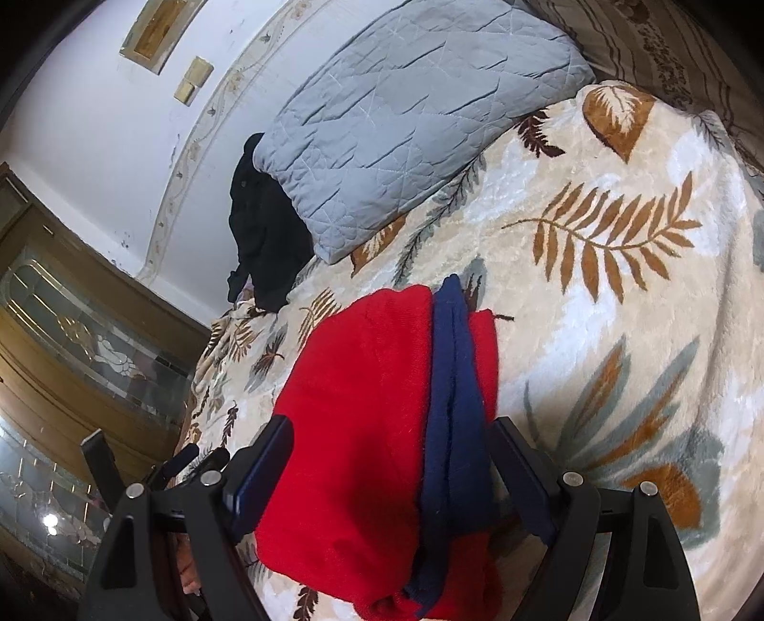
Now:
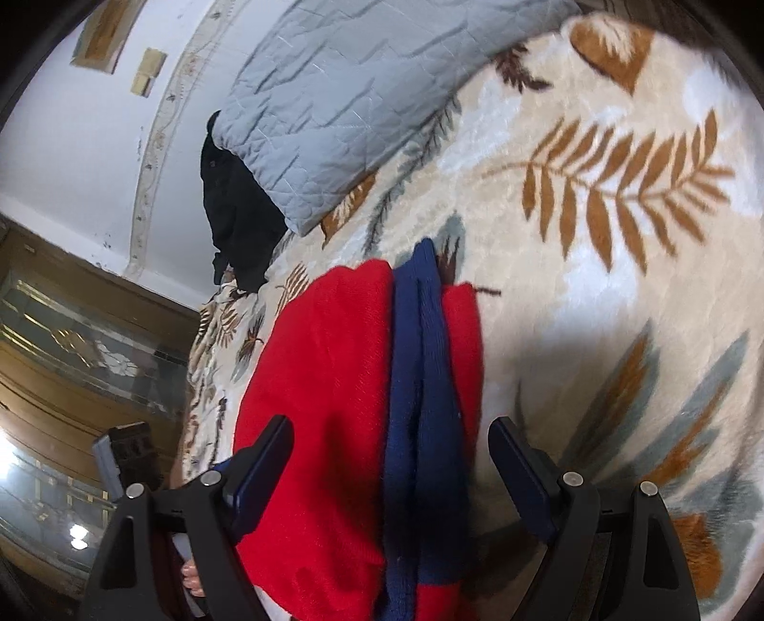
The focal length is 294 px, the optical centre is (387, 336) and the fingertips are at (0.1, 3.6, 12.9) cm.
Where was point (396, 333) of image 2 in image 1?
[435, 343]
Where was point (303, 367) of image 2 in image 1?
[352, 366]
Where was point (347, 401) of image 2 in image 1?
[394, 392]
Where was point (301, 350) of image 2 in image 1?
[345, 354]
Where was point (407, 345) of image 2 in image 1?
[444, 352]
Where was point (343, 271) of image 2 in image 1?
[390, 292]
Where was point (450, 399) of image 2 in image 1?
[477, 390]
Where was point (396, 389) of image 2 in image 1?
[436, 380]
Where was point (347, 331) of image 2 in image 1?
[395, 338]
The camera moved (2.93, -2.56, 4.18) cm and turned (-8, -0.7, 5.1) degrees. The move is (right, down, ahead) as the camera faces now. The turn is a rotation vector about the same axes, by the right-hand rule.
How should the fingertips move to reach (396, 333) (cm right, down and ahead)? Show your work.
Same point in image 1: (435, 343)
Lens distortion: small
Without the rotation = (435, 343) rotated by (8, 0.7, -5.1) degrees = (438, 297)
Shift in x = 438 - 396 = 42 px
Pixels from centre = 438 - 387 = 51 px
Depth = (focal length * move right - pixels from centre * move ahead) / shift = (294 * 2.93 - 51 * 4.18) / 42 = (861.42 - 213.18) / 42 = 648.24 / 42 = 15.4 cm
Right of the camera = (x - centre x) * depth / focal length = (396 - 387) * 15.4 / 294 = 0.5 cm
Down from the camera = (y - centre y) * depth / focal length = (333 - 336) * 15.4 / 294 = -0.2 cm
From the fingertips = (right, down, depth) - fingertips = (0.5, -0.2, 15.4) - (0.1, 3.6, 12.9) = (0.4, -3.8, 2.5) cm
Between the fingers? no
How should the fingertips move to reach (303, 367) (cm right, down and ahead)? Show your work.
Same point in image 1: (352, 366)
Lens distortion: small
Without the rotation = (352, 366) rotated by (8, 0.7, -5.1) degrees = (357, 328)
Shift in x = 357 - 303 = 54 px
Pixels from centre = 357 - 387 = -30 px
Depth = (focal length * move right - pixels from centre * move ahead) / shift = (294 * 2.93 - (-30) * 4.18) / 54 = (861.42 - (-125.4)) / 54 = 986.82 / 54 = 18.3 cm
Right of the camera: about -5.4 cm
Down from the camera: about 2.0 cm
From the fingertips = (right, down, depth) - fingertips = (-5.4, 2.0, 18.3) - (0.1, 3.6, 12.9) = (-5.5, -1.6, 5.4) cm
Between the fingers? no
